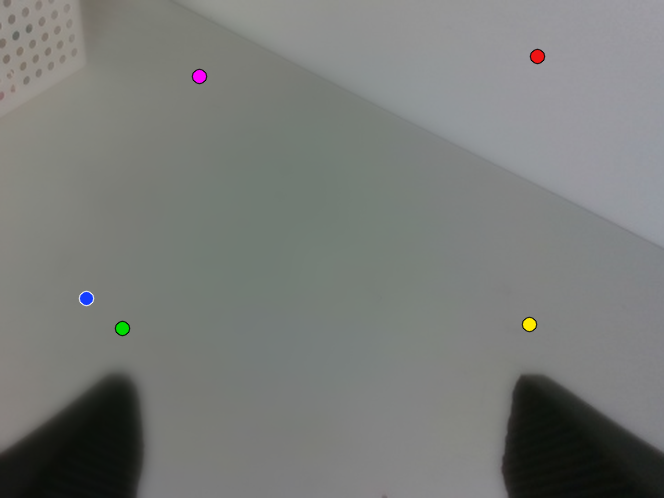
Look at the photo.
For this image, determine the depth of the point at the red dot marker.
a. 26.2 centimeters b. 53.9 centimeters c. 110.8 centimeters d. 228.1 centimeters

b. 53.9 centimeters

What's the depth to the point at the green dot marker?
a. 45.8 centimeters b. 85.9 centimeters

a. 45.8 centimeters

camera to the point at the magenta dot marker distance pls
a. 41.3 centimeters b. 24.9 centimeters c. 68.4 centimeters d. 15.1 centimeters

c. 68.4 centimeters

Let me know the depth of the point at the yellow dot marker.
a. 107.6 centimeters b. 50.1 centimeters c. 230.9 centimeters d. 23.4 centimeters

b. 50.1 centimeters

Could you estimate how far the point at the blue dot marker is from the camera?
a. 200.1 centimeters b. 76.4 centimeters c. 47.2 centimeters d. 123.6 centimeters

c. 47.2 centimeters

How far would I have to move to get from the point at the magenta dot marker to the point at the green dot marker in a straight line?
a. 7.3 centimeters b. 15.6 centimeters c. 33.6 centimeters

c. 33.6 centimeters

